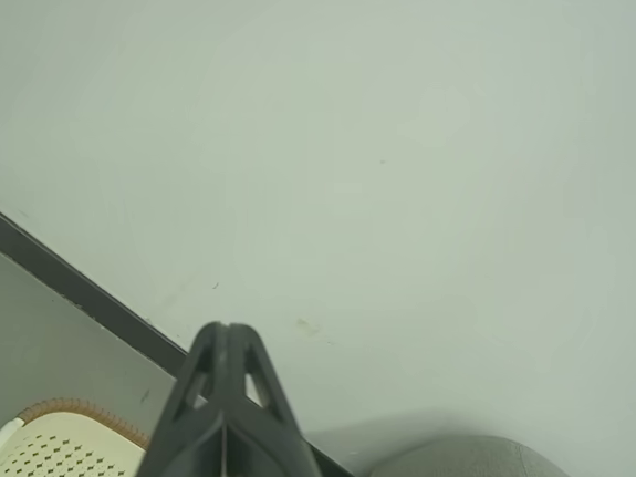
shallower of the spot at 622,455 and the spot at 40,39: the spot at 40,39
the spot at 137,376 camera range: 72 cm
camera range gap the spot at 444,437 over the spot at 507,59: 26 cm
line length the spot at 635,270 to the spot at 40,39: 70 cm
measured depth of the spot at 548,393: 76 cm
